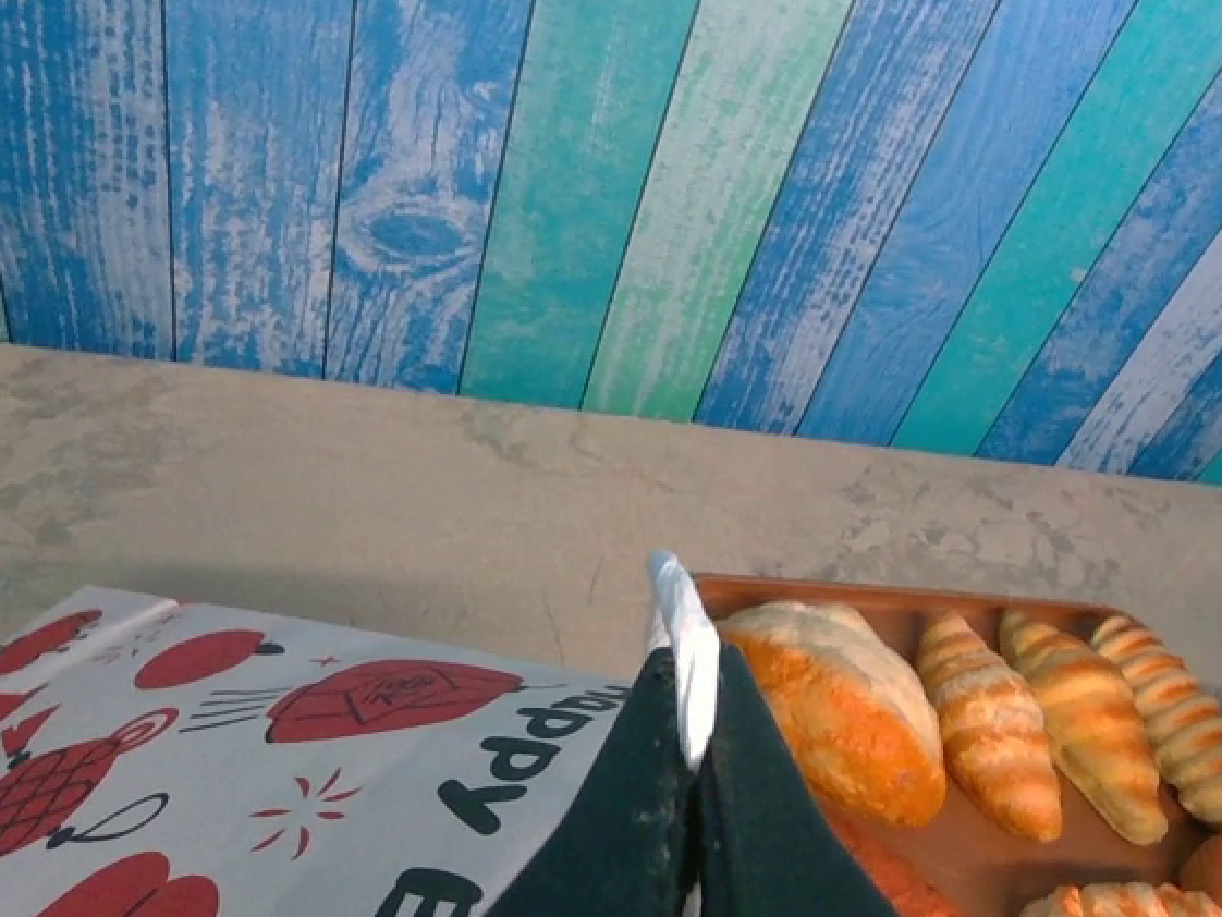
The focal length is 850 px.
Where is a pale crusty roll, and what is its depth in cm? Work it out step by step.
Pixel: (996, 741)
Opposite edges: (957, 616), (1023, 834)
Size in the image = sqrt((1023 - 957)^2 + (834 - 616)^2) = 228 px
Actual size ≈ 12.9 cm
Distance from the camera = focal length * actual size / size in the image = 850 * 12.9 / 228 = 48.1 cm
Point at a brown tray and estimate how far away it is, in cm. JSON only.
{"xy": [992, 872], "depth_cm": 44.5}
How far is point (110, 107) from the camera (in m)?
0.477
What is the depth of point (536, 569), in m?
0.516
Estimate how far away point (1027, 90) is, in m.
0.583
